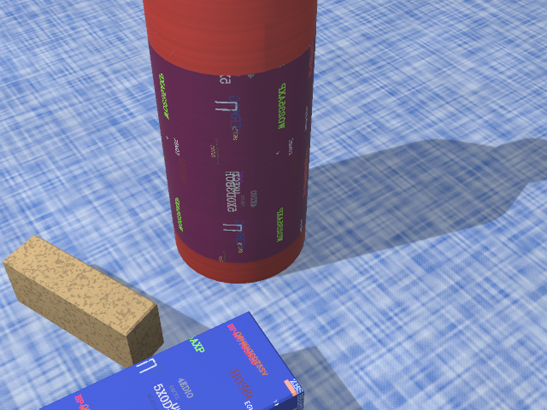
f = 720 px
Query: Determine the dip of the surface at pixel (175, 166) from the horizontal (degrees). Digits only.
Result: 90
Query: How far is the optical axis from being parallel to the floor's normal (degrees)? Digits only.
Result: 45
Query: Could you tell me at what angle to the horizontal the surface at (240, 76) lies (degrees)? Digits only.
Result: 88
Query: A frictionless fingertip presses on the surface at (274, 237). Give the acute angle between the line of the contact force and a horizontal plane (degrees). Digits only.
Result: 0
